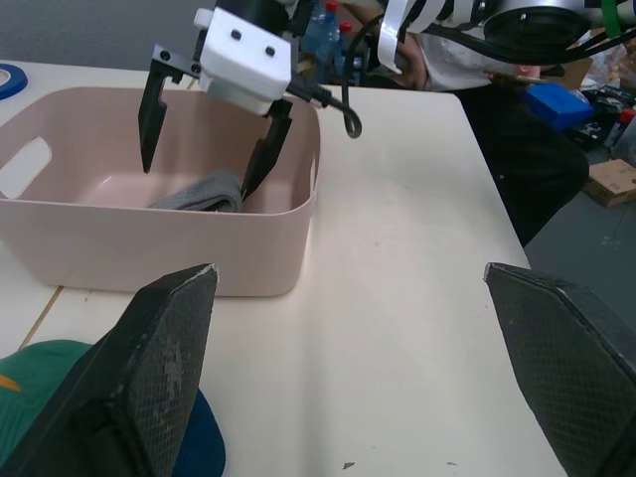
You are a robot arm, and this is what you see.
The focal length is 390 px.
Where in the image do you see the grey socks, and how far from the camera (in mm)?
(204, 194), 321 mm
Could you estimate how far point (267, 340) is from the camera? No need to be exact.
294 mm
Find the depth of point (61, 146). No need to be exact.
346 mm
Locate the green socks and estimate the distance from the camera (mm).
I don't see any green socks in this image.
